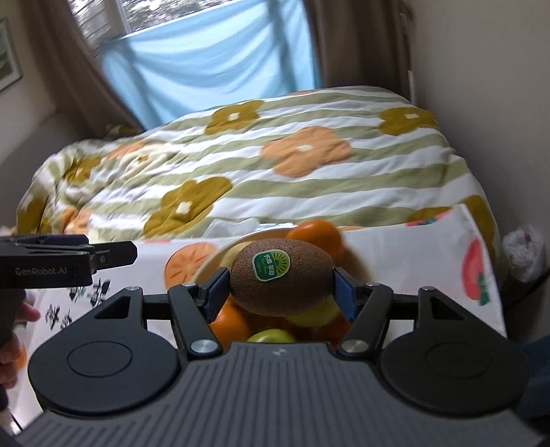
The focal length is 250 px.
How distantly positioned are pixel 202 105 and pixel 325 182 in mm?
1144

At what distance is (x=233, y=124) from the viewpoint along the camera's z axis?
1.03m

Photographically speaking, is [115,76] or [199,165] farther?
[115,76]

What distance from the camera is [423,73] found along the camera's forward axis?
3.044 feet

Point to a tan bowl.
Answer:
(213,261)

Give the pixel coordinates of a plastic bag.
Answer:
[523, 251]

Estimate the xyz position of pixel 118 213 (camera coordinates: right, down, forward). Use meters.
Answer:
(-0.587, 0.007, 0.811)

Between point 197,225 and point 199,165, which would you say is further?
point 199,165

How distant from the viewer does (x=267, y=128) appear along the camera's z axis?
939 millimetres

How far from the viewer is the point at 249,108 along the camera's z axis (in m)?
1.08

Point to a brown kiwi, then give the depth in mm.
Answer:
(280, 277), 121 mm

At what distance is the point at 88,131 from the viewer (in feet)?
4.53

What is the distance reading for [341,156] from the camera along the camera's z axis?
726mm

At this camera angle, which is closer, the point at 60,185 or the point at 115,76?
the point at 60,185

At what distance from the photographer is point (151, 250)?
354 millimetres

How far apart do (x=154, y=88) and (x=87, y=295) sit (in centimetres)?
146.7

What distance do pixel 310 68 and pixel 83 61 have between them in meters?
1.43

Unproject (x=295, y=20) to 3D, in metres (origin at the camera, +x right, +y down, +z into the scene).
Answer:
(0.097, -1.041, 1.114)

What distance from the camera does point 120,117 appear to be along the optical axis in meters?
1.40

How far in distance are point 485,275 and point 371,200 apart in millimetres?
391
